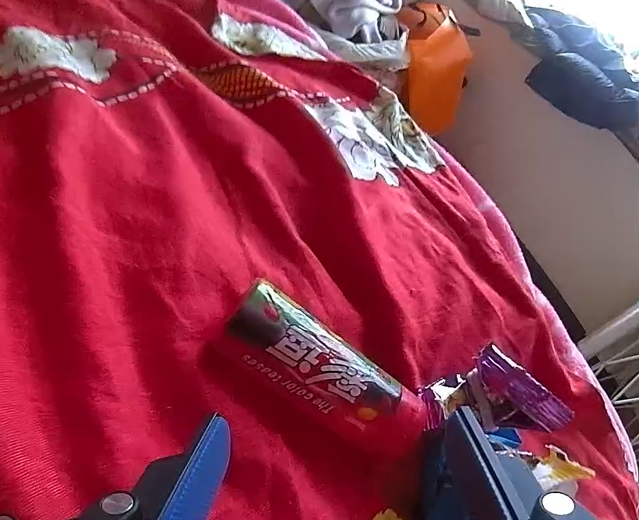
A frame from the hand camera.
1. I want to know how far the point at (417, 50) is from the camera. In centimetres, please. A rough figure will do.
Roughly 119 centimetres from the viewpoint.
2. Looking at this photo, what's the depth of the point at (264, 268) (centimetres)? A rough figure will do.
Somewhere near 20 centimetres.
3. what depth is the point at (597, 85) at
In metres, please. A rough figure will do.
1.07 metres, roughly.
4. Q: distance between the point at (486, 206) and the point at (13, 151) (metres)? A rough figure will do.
It comes to 0.36 metres.
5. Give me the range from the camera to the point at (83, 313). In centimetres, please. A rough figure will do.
That's 13 centimetres.
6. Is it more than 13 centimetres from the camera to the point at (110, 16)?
yes
